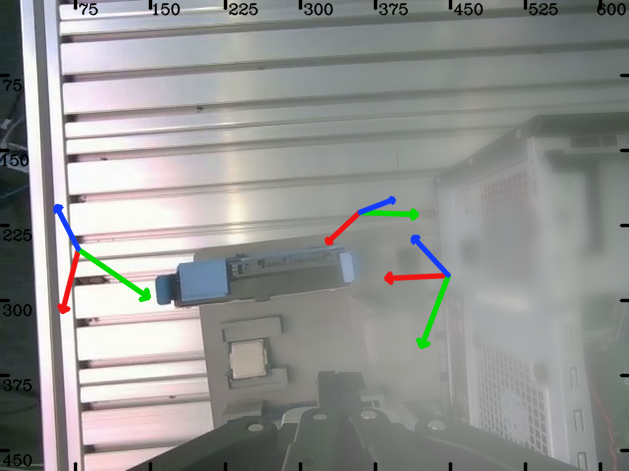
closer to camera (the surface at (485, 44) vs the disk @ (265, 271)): The disk @ (265, 271)
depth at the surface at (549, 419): 0.215 m
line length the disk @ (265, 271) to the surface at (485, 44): 0.340 m
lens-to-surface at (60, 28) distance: 0.382 m
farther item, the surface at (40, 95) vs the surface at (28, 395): The surface at (28, 395)
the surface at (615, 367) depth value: 0.362 m
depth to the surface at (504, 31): 0.392 m
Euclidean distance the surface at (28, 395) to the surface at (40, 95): 1.156 m
